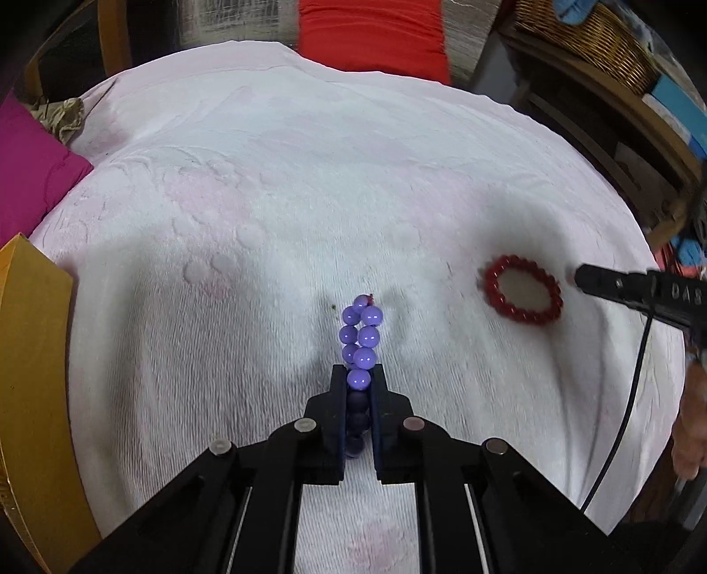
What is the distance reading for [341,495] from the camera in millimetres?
98

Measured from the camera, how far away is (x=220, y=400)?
0.111 meters

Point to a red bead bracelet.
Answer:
(523, 289)

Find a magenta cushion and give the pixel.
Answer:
[31,176]

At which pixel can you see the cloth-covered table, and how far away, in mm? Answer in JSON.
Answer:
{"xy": [309, 176], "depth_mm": 182}

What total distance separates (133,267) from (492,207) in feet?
0.866

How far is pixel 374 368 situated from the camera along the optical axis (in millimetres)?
110

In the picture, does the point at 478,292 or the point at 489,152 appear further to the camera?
the point at 489,152

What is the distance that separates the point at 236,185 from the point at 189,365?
0.130 m

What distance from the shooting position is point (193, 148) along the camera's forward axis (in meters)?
0.199

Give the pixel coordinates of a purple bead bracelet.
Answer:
[360,335]

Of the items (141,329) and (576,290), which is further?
(576,290)

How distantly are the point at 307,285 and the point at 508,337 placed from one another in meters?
0.122

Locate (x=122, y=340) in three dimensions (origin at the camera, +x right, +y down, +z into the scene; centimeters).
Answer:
(-13.1, 2.1, 11.2)

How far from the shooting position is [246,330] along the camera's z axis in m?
0.131

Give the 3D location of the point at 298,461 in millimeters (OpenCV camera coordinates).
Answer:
(-15, 45, 67)

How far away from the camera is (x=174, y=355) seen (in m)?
0.116

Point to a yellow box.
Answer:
(31, 375)

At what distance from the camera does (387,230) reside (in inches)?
6.62

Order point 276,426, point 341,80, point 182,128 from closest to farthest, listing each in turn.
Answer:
point 276,426, point 182,128, point 341,80

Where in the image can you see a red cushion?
(376, 35)

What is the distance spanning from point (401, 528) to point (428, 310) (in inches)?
4.57

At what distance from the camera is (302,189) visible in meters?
0.175
